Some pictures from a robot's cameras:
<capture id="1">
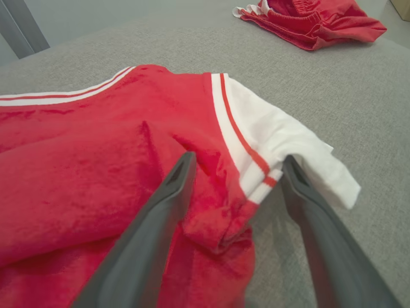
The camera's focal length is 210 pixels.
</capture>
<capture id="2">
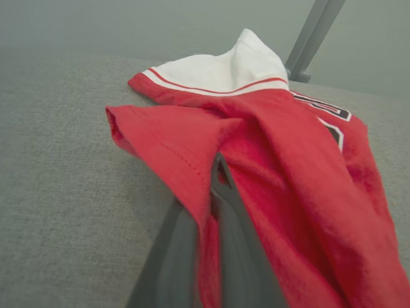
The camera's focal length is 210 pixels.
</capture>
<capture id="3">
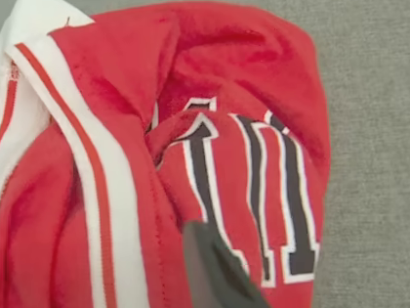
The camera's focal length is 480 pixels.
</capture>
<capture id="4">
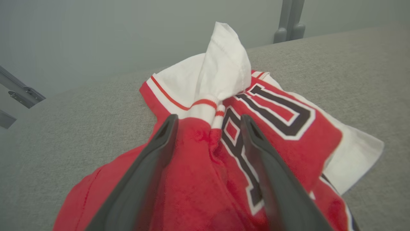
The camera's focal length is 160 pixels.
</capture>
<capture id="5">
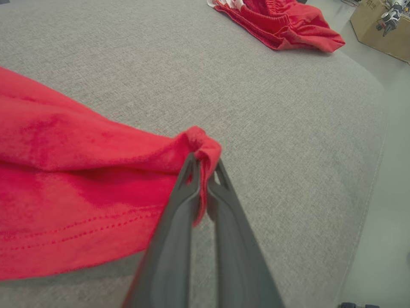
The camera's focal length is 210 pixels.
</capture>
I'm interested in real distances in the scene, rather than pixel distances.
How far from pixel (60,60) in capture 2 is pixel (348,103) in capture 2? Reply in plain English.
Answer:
Just about 372 millimeters.
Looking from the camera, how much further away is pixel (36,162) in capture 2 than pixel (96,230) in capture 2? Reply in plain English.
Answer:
Looks like 21 millimeters.
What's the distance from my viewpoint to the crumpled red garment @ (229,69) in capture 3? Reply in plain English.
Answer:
Estimated at 196 millimeters.
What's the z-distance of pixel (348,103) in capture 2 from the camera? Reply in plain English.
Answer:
Somewhere near 285 millimeters.
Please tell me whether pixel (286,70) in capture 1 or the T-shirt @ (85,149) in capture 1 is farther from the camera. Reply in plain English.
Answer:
That would be pixel (286,70) in capture 1.
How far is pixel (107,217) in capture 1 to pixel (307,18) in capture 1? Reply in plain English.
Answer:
Just about 303 millimeters.
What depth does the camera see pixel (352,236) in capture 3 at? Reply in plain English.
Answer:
It's roughly 184 millimeters from the lens.
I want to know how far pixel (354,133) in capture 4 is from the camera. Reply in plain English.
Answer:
Looks like 122 millimeters.
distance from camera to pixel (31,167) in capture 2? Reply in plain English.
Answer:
It's roughly 143 millimeters from the lens.
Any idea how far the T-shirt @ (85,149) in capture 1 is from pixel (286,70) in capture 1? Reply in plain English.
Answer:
Somewhere around 208 millimeters.
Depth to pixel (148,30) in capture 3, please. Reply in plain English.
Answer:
Close to 192 millimeters.
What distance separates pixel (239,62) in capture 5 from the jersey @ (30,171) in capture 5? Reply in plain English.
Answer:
Just about 225 millimeters.
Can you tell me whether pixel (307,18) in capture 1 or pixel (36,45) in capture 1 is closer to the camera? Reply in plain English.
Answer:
Pixel (307,18) in capture 1 is the nearer one.
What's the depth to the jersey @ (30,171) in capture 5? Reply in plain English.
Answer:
113 millimeters or so.
